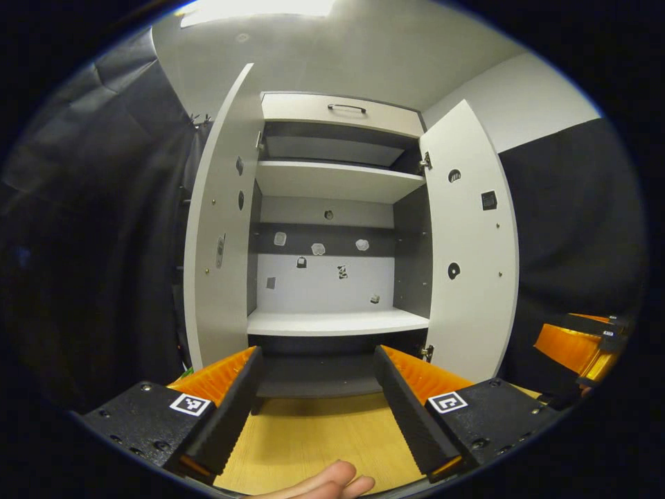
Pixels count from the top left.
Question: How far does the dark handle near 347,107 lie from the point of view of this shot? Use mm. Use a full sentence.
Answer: In this image, the depth of the dark handle near 347,107 is roughly 131 millimetres.

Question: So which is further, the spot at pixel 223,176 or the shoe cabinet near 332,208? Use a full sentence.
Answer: Of the spot at pixel 223,176 and the shoe cabinet near 332,208, the one with the larger depth is the shoe cabinet near 332,208.

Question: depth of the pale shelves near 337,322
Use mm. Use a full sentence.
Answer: Seen from the camera, the pale shelves near 337,322 lie at a depth of 143 millimetres.

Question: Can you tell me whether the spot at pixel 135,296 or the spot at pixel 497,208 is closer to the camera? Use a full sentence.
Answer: Of the spot at pixel 135,296 and the spot at pixel 497,208, the camera is closer to the spot at pixel 497,208.

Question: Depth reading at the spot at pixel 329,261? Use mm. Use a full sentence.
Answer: From the look of it, the spot at pixel 329,261 is 195 millimetres from the camera.

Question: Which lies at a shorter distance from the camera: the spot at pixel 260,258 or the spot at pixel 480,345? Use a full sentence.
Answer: When the spot at pixel 260,258 and the spot at pixel 480,345 are compared by distance to the camera, the closer is the spot at pixel 480,345.

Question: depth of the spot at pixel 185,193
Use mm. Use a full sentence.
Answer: The depth at the spot at pixel 185,193 is 206 millimetres.

